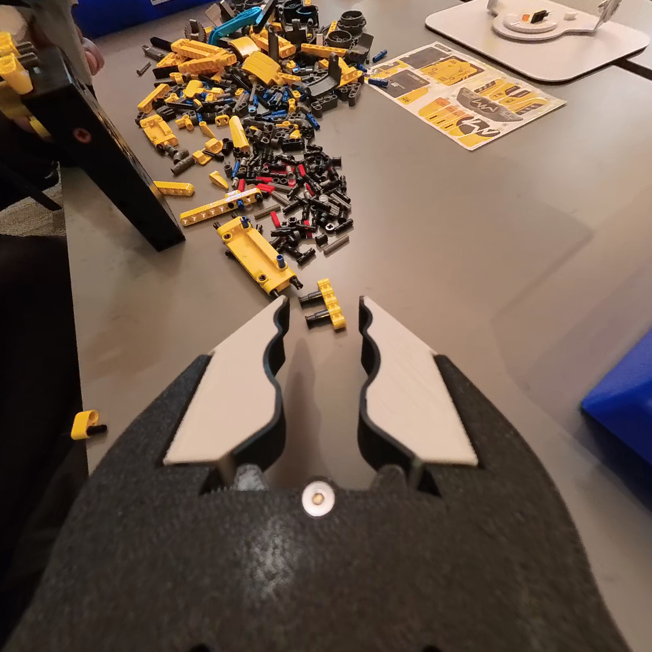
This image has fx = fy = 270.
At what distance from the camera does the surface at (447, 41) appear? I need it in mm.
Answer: 350 millimetres
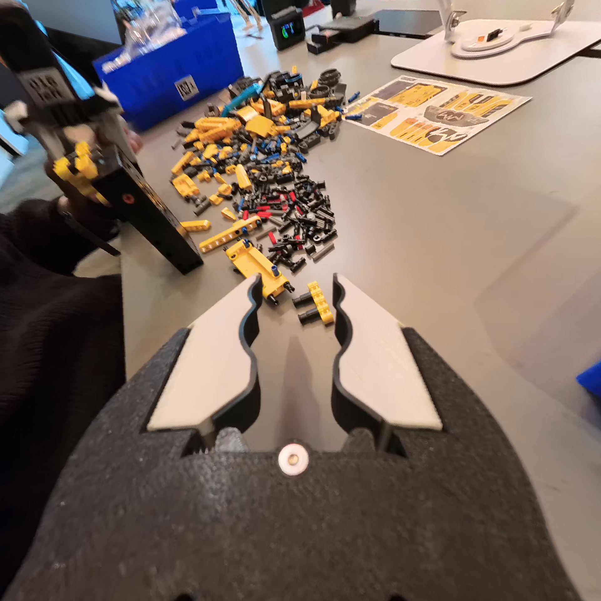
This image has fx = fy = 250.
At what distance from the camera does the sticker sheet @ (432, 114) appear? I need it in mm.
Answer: 303 millimetres
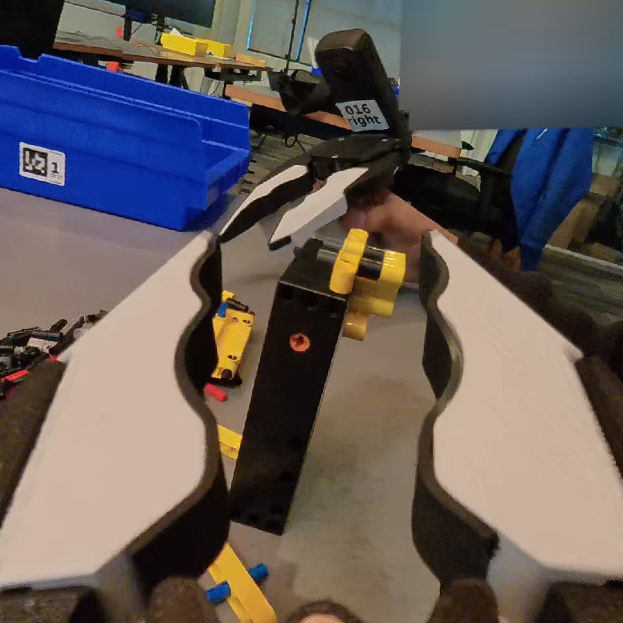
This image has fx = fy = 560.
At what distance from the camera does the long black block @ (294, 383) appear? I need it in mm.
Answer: 193 millimetres
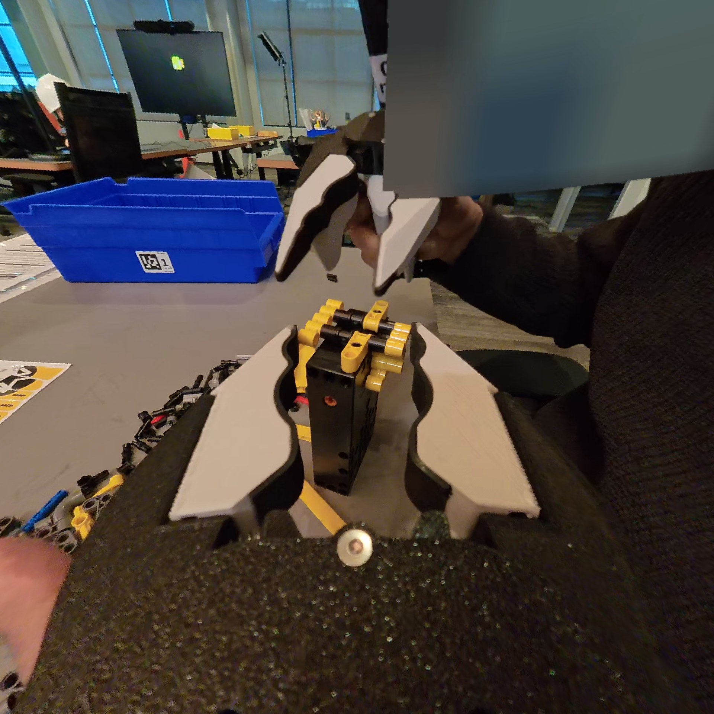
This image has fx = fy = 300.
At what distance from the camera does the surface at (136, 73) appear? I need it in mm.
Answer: 4445 millimetres
